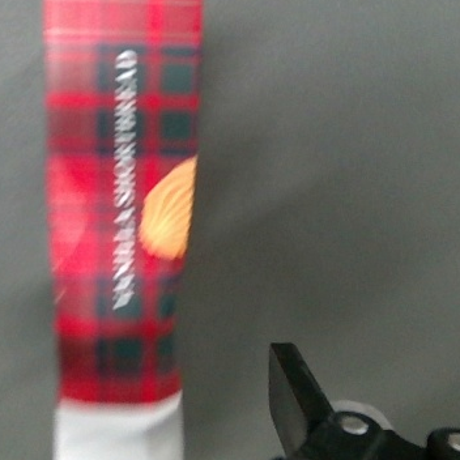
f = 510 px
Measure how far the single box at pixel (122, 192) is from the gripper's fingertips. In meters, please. 0.06 meters
